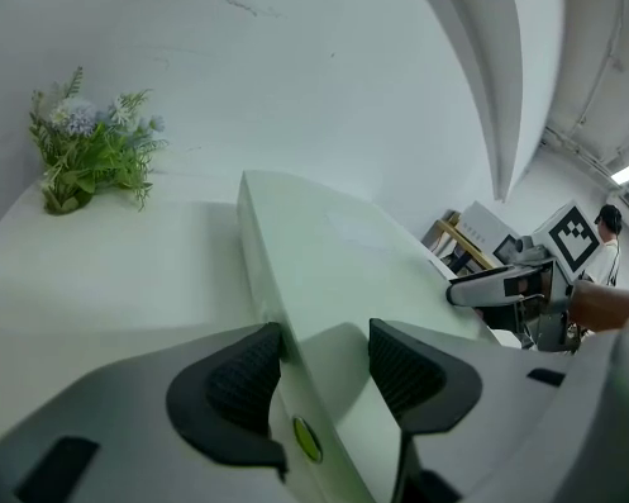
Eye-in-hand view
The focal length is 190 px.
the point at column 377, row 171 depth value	528 mm
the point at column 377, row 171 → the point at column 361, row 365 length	548 mm
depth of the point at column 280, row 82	244 mm
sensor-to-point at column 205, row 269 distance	187 mm
